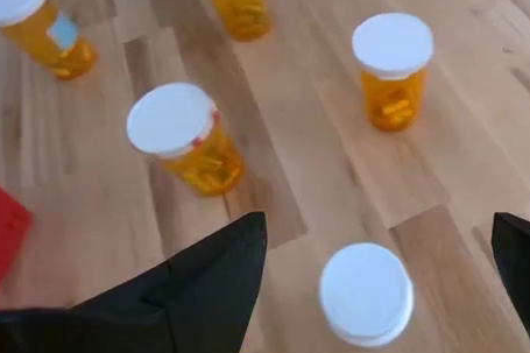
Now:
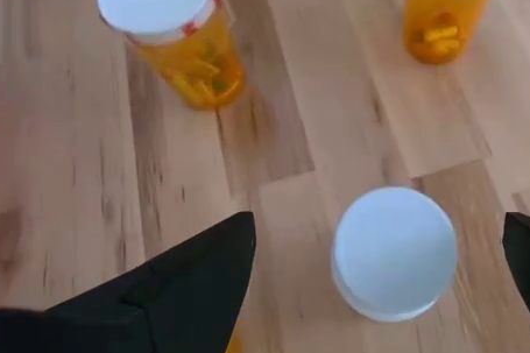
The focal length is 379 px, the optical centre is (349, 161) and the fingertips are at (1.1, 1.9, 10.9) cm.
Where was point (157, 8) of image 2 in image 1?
[171, 132]
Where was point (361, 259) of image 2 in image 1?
[341, 299]
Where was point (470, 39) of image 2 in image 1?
[419, 106]
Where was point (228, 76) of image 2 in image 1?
[230, 167]
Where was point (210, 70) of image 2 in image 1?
[214, 165]
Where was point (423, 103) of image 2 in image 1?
[389, 164]
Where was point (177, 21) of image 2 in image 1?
[187, 139]
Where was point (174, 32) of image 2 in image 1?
[185, 147]
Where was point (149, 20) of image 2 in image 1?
[165, 140]
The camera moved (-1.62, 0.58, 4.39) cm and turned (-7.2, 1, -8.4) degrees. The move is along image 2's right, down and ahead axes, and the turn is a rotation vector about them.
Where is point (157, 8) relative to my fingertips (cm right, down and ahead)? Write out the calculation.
In image 1: (171, 132)
Lens distortion: small
Corrected for the turn = (171, 132) rotated by (7.2, -1, 8.4) degrees = (169, 56)
Disparity in y = 56 - 8 = 48 px
Pixels from centre = 56 - 161 = -105 px
Depth = (focal length · move down - pixels from centre · move ahead) / disparity = (379 · 0.58 - (-105) · 4.39) / 48 = (219.82 - (-460.95)) / 48 = 680.77 / 48 = 14.2 cm
Right of the camera = (x - centre x) · depth / focal length = (157 - 349) · 14.2 / 379 = -7.2 cm
Down from the camera = (y - centre y) · depth / focal length = (8 - 161) · 14.2 / 379 = -5.7 cm
Offset = (right, down, depth) - fingertips = (-7.2, -5.7, 14.2) - (1.1, 1.9, 10.9) = (-8.3, -7.6, 3.3) cm
Between the fingers? no
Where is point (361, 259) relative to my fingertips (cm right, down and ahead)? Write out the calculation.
In image 1: (341, 299)
Lens distortion: small
Corrected for the turn = (341, 299) rotated by (7.2, -1, 8.4) degrees = (319, 244)
Disparity in x = 319 - 361 = -42 px
Pixels from centre = 319 - 349 = -30 px
Depth = (focal length · move right - pixels from centre · move ahead) / disparity = (379 · (-1.62) - (-30) · 4.39) / (-42) = (-613.98 - (-131.7)) / (-42) = -482.28 / (-42) = 11.5 cm
Right of the camera = (x - centre x) · depth / focal length = (361 - 349) · 11.5 / 379 = 0.4 cm
Down from the camera = (y - centre y) · depth / focal length = (259 - 161) · 11.5 / 379 = 3.0 cm
Offset = (right, down, depth) - fingertips = (0.4, 3.0, 11.5) - (1.1, 1.9, 10.9) = (-0.7, 1.1, 0.6) cm
Between the fingers? maybe
